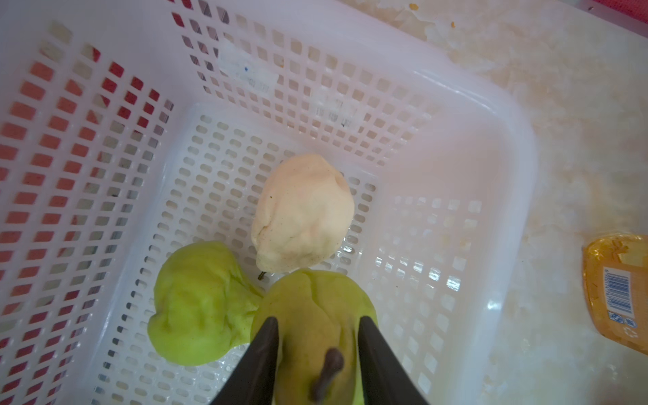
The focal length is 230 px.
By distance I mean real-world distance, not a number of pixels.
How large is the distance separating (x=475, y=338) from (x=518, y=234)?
52mm

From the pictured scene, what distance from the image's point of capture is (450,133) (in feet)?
0.440

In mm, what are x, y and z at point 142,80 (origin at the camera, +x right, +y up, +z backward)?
(-126, 80, -154)

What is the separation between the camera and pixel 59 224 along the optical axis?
13.9cm

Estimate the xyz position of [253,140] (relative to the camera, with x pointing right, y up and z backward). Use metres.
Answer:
(-0.063, 0.051, -0.200)

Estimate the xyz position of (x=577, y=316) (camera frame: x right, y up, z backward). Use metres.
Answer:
(0.251, -0.106, -0.234)

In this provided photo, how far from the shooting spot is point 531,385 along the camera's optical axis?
9.00 inches

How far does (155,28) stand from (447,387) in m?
0.241

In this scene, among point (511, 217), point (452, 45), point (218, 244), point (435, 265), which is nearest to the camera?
point (511, 217)

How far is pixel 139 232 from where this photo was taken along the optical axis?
188 millimetres

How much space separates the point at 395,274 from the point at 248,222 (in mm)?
126

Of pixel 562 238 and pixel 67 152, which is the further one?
pixel 562 238

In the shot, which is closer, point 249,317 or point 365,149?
point 249,317

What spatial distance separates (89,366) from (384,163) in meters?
0.290

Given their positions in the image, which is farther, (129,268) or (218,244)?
(129,268)

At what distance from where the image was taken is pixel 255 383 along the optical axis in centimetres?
6.4

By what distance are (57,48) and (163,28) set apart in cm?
5.1

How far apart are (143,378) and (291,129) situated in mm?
229

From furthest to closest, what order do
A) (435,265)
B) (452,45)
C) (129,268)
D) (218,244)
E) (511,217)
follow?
(452,45) → (129,268) → (218,244) → (435,265) → (511,217)

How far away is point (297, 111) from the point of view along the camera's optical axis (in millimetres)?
167

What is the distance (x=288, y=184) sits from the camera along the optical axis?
13.9 cm

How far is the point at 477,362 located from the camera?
0.369 ft

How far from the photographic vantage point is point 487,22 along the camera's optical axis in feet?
0.758
